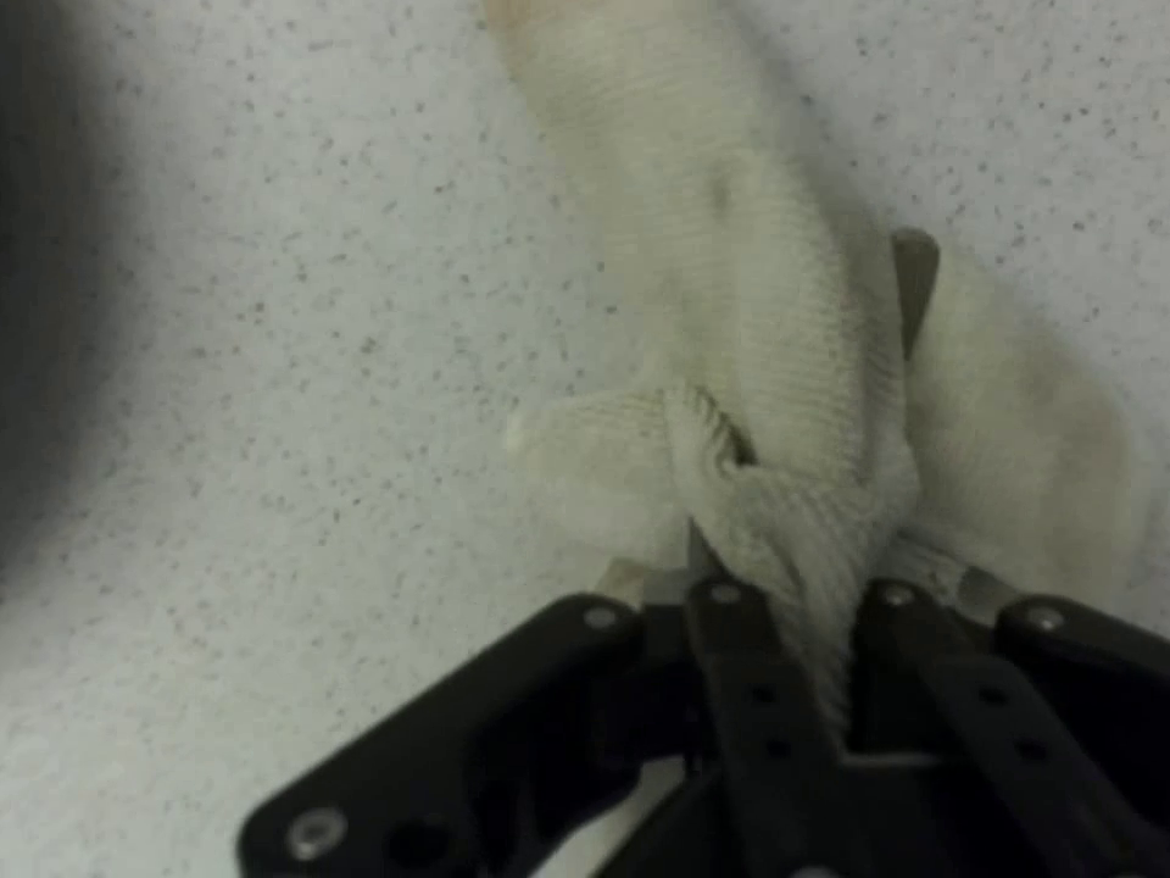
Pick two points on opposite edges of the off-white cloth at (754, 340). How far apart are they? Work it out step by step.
True size ≈ 8.4 cm
Edge pixels: (566, 528), (873, 223)
Apparent size = sqrt((873 - 566)^2 + (528 - 223)^2) = 433 px
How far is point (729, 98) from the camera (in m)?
0.161
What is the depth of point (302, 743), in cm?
22.4
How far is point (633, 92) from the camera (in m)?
0.164
